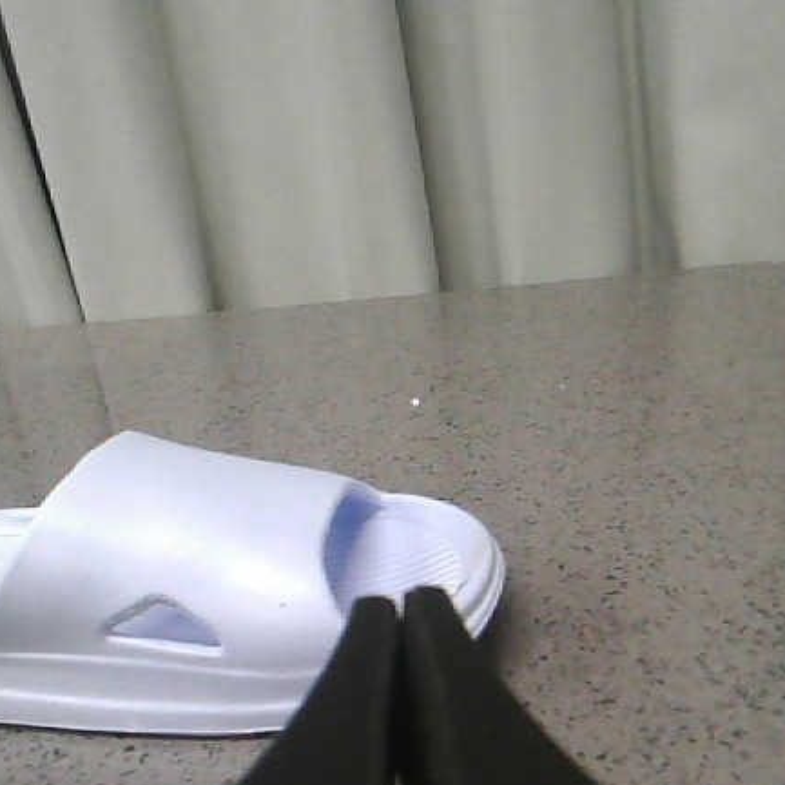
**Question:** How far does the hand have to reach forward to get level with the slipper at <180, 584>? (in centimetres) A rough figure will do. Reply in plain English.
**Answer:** Approx. 10 cm.

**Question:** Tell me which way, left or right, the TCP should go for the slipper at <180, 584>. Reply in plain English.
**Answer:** The answer is left.

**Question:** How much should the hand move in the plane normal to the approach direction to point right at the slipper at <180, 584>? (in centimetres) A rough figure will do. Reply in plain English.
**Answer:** Go 6 cm left and 5 cm down.

